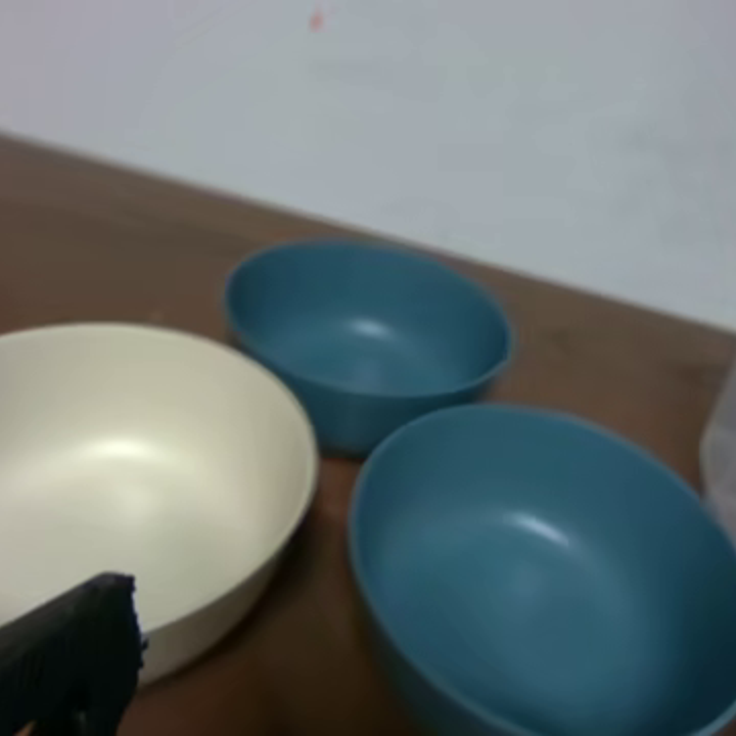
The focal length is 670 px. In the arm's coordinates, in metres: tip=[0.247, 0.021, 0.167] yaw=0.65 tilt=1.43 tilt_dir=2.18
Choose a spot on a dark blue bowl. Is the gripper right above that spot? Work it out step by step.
Dark blue bowl: pixel (548, 565)
Going straight down, the gripper lands: below the picture
Error right in the picture ~ 0.097 m
Error up in the picture ~ 0.159 m
Picture right, in the arm's axes = (cos(yaw), sin(yaw)) = (cos(0.65), sin(0.65)) = (0.796, 0.605)
Picture up, in the arm's axes = (-sin(yaw), cos(yaw)) = (-0.605, 0.796)
Move = error right * picture right + error up * picture up = 0.097 * (0.796, 0.605) + 0.159 * (-0.605, 0.796) = (-0.019, 0.185) m
Target = tip + move = (0.247, 0.021) + (-0.019, 0.185) = (0.228, 0.206) m
Distance to move = sqrt((-0.019)**2 + 0.185**2) = 0.186 m
Lined up (within 0.02 m)? 0.186 >= 0.02, so no
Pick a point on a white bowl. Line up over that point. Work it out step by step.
White bowl: pixel (76, 450)
Going straight down, the gripper lands: below the picture
Error right in the picture ~ -0.138 m
Error up in the picture ~ 0.179 m
Picture right, in the arm's axes = (cos(yaw), sin(yaw)) = (cos(0.65), sin(0.65)) = (0.796, 0.605)
Picture up, in the arm's axes = (-sin(yaw), cos(yaw)) = (-0.605, 0.796)
Move = error right * picture right + error up * picture up = -0.138 * (0.796, 0.605) + 0.179 * (-0.605, 0.796) = (-0.218, 0.059) m
Target = tip + move = (0.247, 0.021) + (-0.218, 0.059) = (0.029, 0.080) m
Distance to move = sqrt((-0.218)**2 + 0.059**2) = 0.226 m
Lined up to begin with (within 0.02 m)? 0.226 >= 0.02, so no
